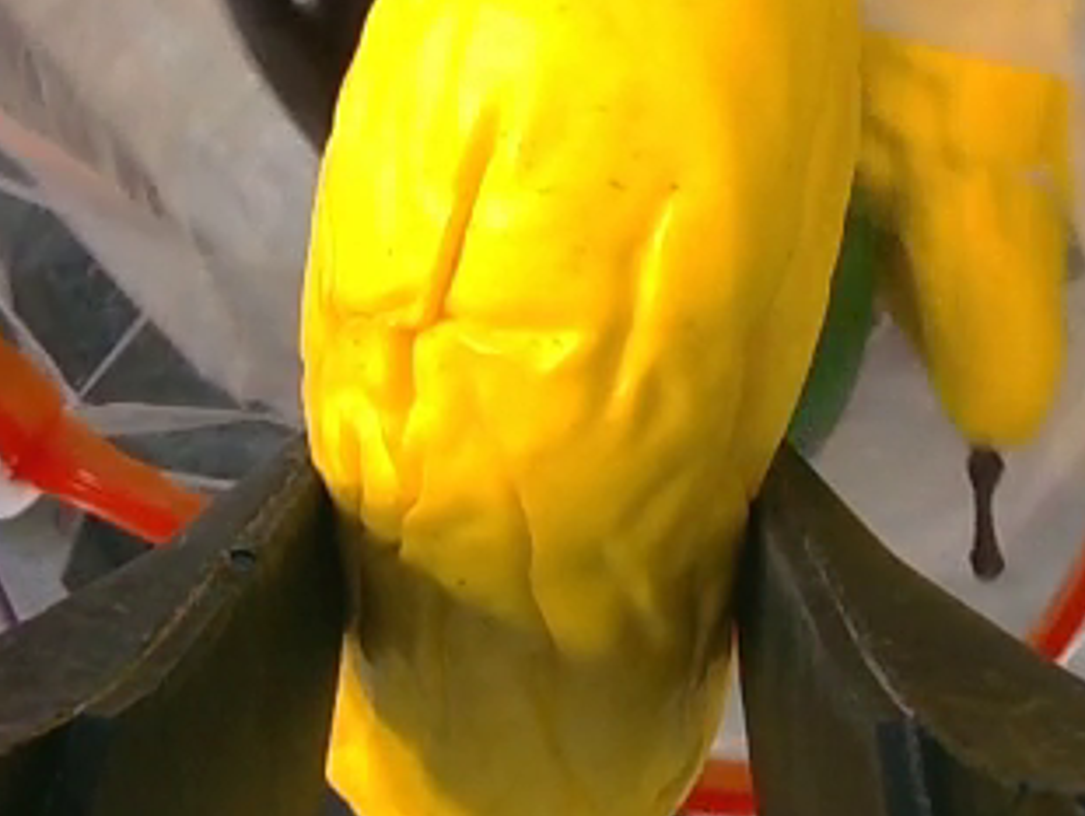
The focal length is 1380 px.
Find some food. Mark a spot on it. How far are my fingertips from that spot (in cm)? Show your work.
Where the fingertips would meet: pixel (541, 461), depth ≈ 14.9 cm
Food: pixel (582, 194), depth ≈ 10.1 cm
Ahead = object depth - fingertip depth = 10.1 - 14.9 = -4.8 cm
Right of the fingertips ≈ 0.5 cm
Down from the fingertips ≈ -2.5 cm
Distance = √(ahead² + right² + down²) = √((-4.8)² + 0.5² + (-2.5)²) = 5.4 cm
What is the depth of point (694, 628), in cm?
12.0
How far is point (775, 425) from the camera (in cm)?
11.5
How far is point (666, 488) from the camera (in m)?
0.109
